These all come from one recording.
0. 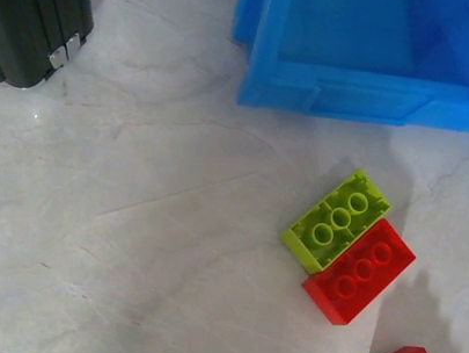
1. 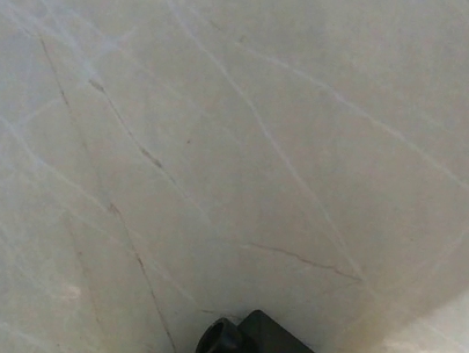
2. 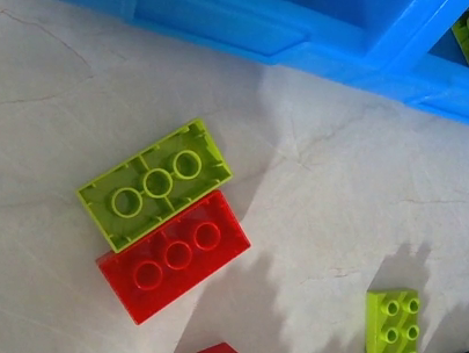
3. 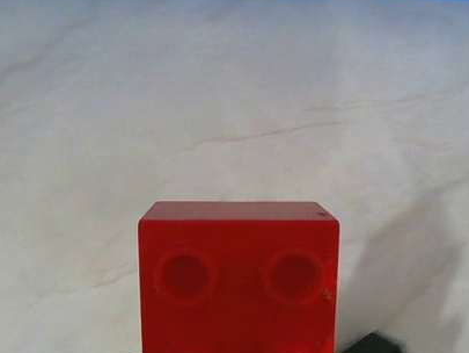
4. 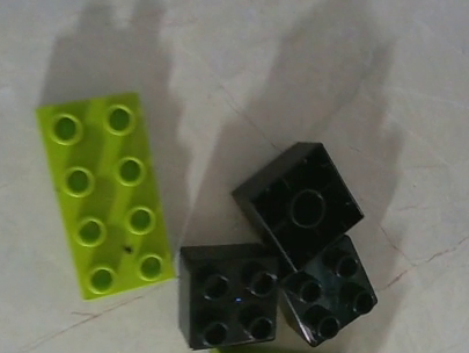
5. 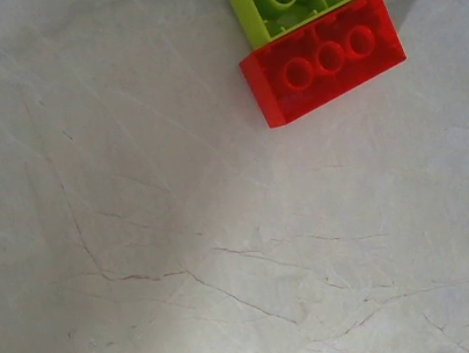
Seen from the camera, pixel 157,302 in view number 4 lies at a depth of 16 cm.
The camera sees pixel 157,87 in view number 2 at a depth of 22 cm.
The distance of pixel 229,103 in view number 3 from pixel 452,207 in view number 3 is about 11 cm.
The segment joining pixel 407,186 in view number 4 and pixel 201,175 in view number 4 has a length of 9 cm.
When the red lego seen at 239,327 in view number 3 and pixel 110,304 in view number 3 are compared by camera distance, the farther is pixel 110,304 in view number 3.
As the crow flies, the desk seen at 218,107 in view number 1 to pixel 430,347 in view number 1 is 7 cm.
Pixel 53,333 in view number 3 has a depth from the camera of 16 cm.
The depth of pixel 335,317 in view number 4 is 16 cm.
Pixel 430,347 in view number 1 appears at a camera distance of 9 cm.
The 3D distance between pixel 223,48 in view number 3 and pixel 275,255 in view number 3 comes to 12 cm.
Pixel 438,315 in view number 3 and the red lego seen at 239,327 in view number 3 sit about 16 cm from each other.
